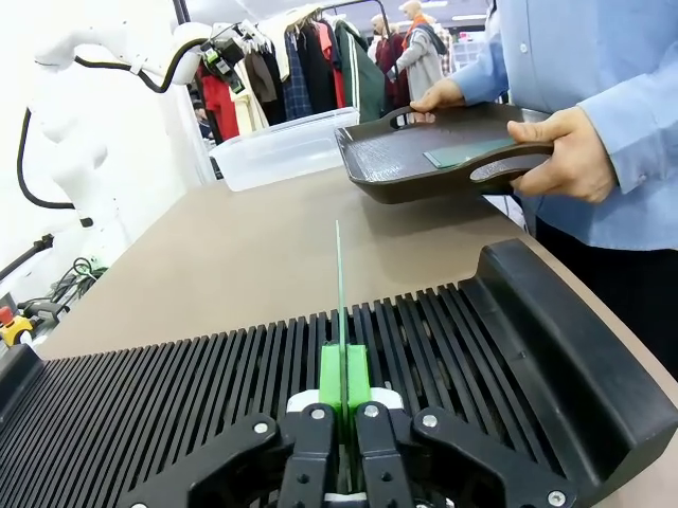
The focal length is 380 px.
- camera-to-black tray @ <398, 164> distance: 18 inches
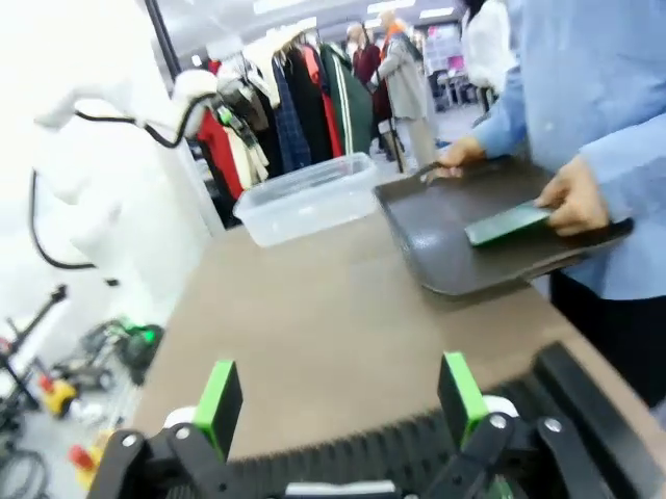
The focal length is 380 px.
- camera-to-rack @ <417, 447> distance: 11 inches
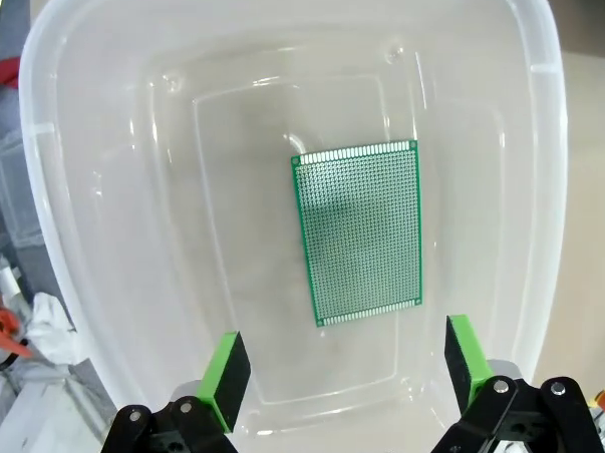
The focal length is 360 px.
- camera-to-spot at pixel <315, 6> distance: 7 inches
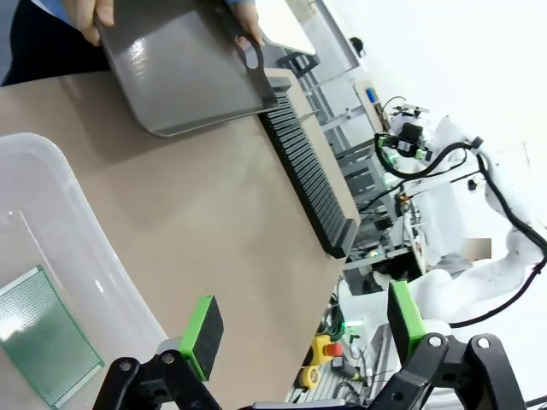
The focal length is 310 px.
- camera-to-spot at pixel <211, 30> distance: 21 inches
